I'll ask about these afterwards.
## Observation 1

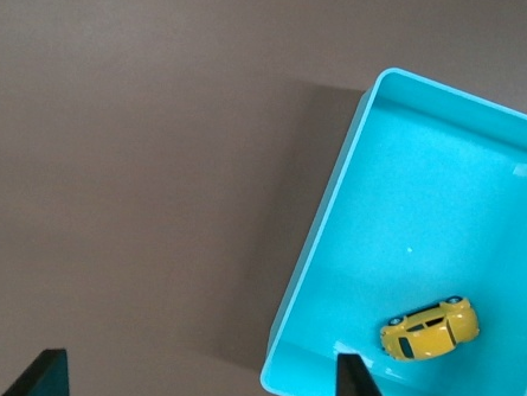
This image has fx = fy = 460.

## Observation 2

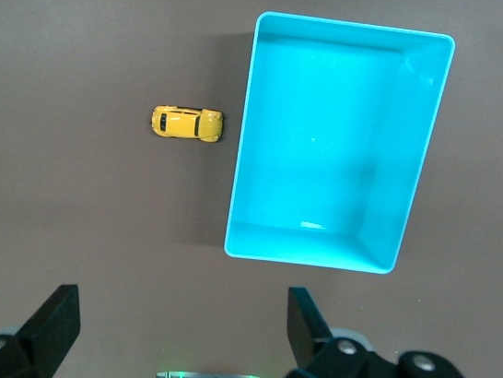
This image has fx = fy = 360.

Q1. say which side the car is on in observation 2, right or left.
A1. left

